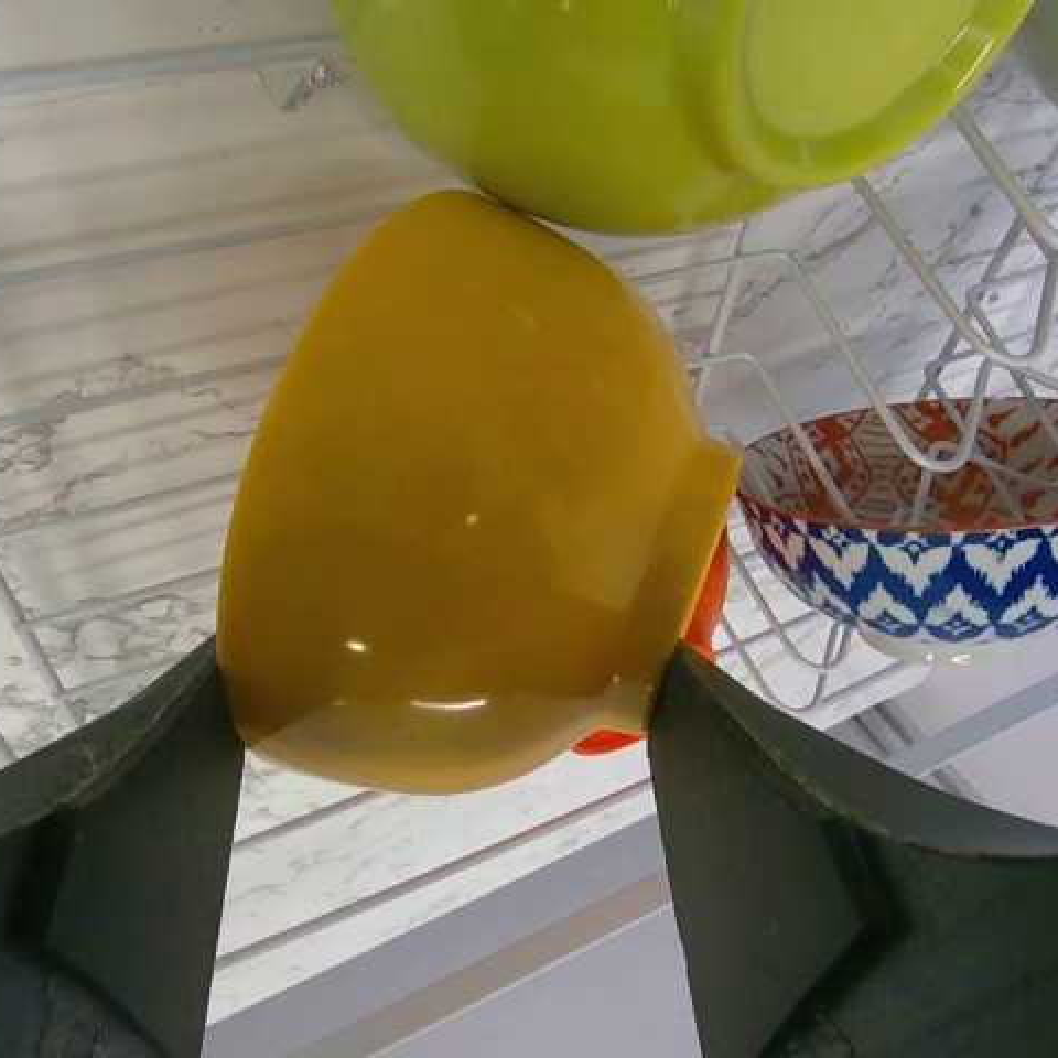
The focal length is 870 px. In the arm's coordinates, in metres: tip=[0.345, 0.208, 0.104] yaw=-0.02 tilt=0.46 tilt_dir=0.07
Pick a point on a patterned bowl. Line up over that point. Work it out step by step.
Patterned bowl: pixel (959, 541)
Where the gripper would land: (275, 361)
Gap right in the picture ≈ 0.124 m
Gap up in the picture ≈ -0.022 m
Picture right, in the arm's axes = (cos(yaw), sin(yaw)) = (cos(-0.02), sin(-0.02)) = (1.000, -0.020)
Picture up, in the arm's axes = (-sin(yaw), cos(yaw)) = (0.020, 1.000)
Move = gap right × picture right + gap up × picture up = 0.124 × (1.000, -0.020) + (-0.022) × (0.020, 1.000) = (0.124, -0.024) m
New position = tip + move = (0.345, 0.208) + (0.124, -0.024) = (0.469, 0.184) m
Length of the move = √(0.124² + (-0.024)²) = 0.126 m
Lined up before moving (within 0.02 m)? 0.126 ≥ 0.02, so no
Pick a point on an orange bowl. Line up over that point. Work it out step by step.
Orange bowl: pixel (463, 508)
Where the gripper would land: (275, 361)
Gap right in the picture ≈ 0.000 m
Gap up in the picture ≈ 0.041 m, ignoring height (the point only appears below the landing spot because of the viewpoint)
Picture right, in the arm's axes = (cos(yaw), sin(yaw)) = (cos(-0.02), sin(-0.02)) = (1.000, -0.020)
Picture up, in the arm's axes = (-sin(yaw), cos(yaw)) = (0.020, 1.000)
Move = gap right × picture right + gap up × picture up = 0.000 × (1.000, -0.020) + 0.041 × (0.020, 1.000) = (0.001, 0.041) m
New position = tip + move = (0.345, 0.208) + (0.001, 0.041) = (0.346, 0.249) m
Length of the move = √(0.001² + 0.041²) = 0.041 m
Lined up before moving (within 0.02 m)? 0.041 ≥ 0.02, so no
